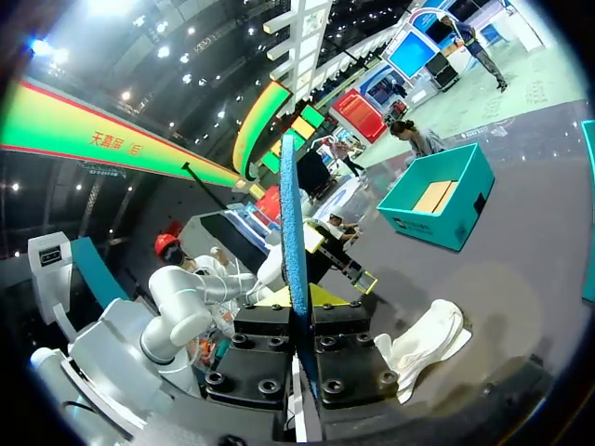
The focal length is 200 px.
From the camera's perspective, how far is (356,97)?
6690 millimetres

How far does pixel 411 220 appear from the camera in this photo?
0.537 meters

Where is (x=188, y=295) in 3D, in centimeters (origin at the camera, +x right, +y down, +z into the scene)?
(-27.7, 19.8, 39.5)

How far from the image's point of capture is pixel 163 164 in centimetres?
538.5

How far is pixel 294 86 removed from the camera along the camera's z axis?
23.307 feet

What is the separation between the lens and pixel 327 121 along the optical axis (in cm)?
769.6

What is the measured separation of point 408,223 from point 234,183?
848.8 cm

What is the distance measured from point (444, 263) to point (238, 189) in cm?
853.9

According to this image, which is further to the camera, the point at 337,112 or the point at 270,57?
the point at 337,112

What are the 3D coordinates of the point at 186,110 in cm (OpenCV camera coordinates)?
(-377.4, -340.3, 498.4)

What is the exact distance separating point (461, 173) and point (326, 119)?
8108 millimetres

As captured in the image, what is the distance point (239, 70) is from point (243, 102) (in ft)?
5.272

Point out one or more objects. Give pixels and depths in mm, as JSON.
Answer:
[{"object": "sneaker", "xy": [428, 339], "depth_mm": 234}, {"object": "insole", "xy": [295, 242], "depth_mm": 95}]

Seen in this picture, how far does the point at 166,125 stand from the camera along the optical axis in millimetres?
4822

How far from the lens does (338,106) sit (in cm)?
692.5

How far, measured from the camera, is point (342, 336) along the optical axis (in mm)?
72

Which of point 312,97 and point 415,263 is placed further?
point 312,97
